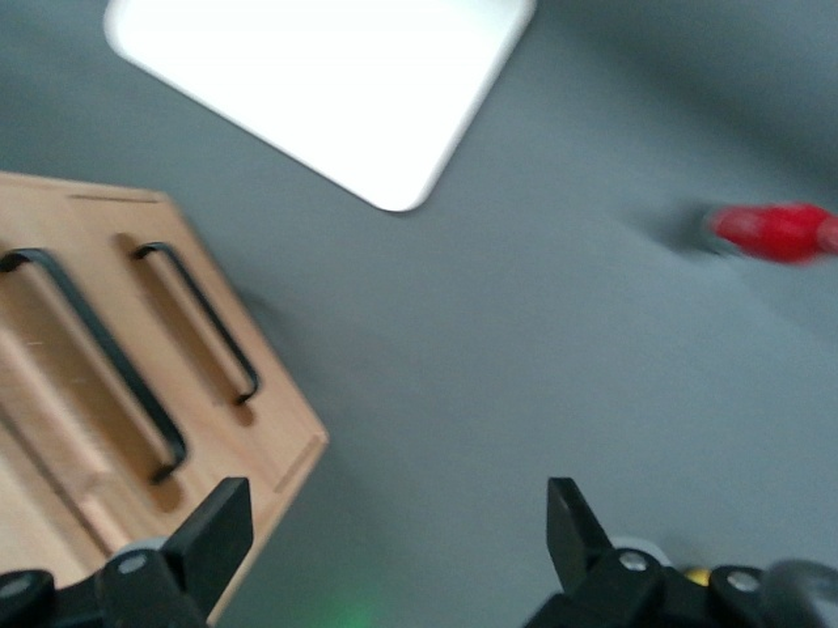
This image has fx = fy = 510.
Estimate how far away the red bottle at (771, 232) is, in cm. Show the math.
Actual span ≈ 4.5 cm
Edges: (771, 206), (771, 259)
Span in the image = 259 - 206 = 53 px
Distance = focal length × actual span / span in the image = 510 × 4.5 / 53 = 43.3 cm
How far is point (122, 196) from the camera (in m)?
0.468
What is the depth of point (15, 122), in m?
0.565
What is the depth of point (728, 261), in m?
0.538
